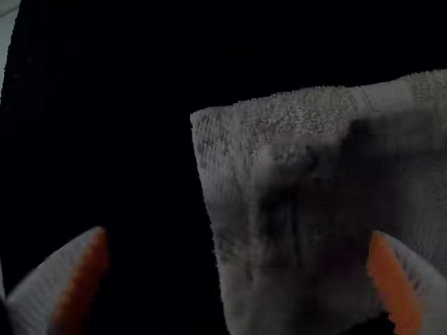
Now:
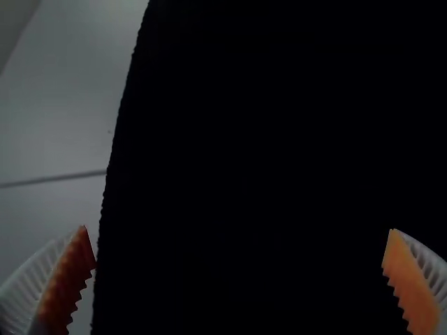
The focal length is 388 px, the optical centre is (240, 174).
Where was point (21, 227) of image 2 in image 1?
out of view
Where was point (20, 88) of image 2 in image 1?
out of view
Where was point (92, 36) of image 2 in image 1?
out of view
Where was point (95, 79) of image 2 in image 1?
out of view
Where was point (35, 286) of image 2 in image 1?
on the gripper
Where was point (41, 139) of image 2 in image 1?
out of view
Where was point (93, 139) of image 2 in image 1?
out of view
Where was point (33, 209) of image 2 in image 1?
out of view
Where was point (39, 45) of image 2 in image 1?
out of view
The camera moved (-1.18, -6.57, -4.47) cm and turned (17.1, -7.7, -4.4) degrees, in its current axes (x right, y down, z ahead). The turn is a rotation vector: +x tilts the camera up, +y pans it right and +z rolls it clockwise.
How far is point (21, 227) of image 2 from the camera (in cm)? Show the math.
Match in image 1: out of view, so can't triangulate
Estimated depth ≈ 29.8 cm
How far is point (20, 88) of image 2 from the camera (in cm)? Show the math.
Match in image 1: out of view, so can't triangulate
Estimated depth ≈ 40.7 cm
